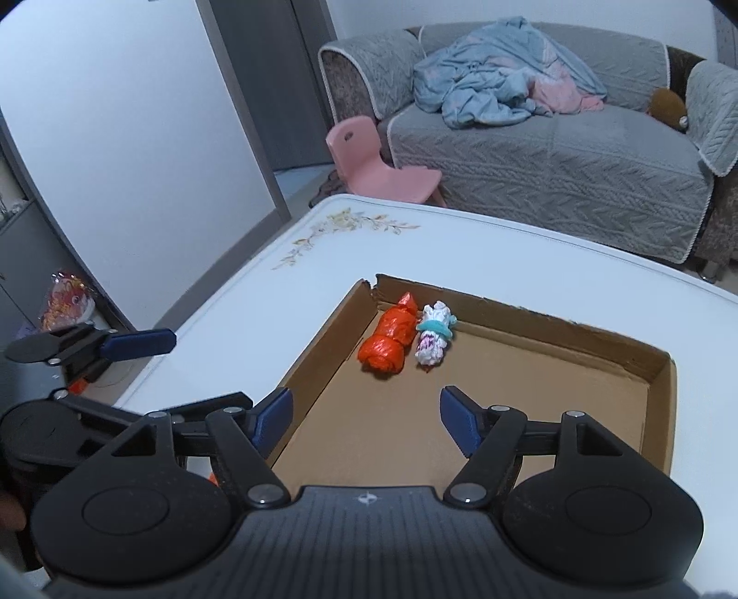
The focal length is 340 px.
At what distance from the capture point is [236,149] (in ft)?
4.17

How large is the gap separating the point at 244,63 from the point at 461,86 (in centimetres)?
149.2

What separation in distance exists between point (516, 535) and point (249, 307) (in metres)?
0.46

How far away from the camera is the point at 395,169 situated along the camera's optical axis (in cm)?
122.1

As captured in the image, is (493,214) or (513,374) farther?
(493,214)

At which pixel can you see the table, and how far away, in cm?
(507, 257), 41.1 cm

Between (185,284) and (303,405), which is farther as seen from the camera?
(185,284)

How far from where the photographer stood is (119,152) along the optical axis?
0.85 meters

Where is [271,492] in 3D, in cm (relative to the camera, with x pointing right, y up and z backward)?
(-1.8, -3.4, -5.6)

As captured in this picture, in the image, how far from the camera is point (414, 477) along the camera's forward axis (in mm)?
255

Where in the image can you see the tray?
(664, 369)

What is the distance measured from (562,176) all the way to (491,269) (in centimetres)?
77.1

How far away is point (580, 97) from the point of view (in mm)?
934

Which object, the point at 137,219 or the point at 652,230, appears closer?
the point at 652,230

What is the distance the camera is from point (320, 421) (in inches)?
12.20

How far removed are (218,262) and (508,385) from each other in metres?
1.35

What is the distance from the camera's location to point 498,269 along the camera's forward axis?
1.315ft

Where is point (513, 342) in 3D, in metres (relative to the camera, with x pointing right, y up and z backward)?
(0.143, -0.029, -0.314)

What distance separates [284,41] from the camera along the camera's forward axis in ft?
4.92
